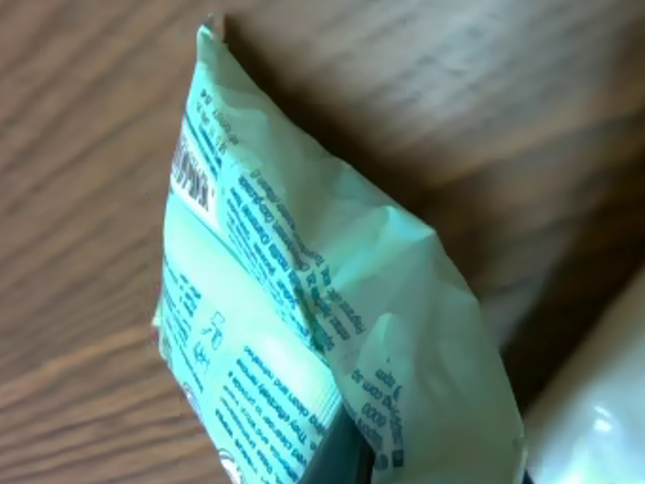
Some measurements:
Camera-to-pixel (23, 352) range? around 0.209m
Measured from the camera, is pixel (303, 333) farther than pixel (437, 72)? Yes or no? no
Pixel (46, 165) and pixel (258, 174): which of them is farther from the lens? pixel (46, 165)
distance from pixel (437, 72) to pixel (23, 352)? around 0.158m
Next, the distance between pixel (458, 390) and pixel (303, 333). around 0.026m
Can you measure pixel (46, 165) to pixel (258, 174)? around 0.097m
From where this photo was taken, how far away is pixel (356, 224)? around 0.095m
